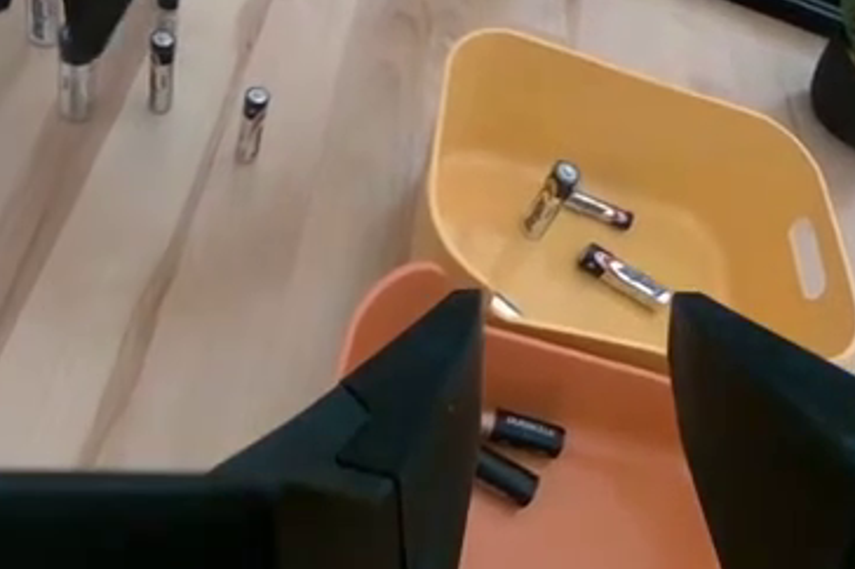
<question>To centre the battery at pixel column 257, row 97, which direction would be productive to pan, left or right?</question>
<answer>left</answer>
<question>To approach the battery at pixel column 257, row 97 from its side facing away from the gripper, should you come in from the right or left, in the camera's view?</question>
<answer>left</answer>
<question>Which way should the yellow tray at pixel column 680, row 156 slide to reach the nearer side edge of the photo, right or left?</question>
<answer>right</answer>
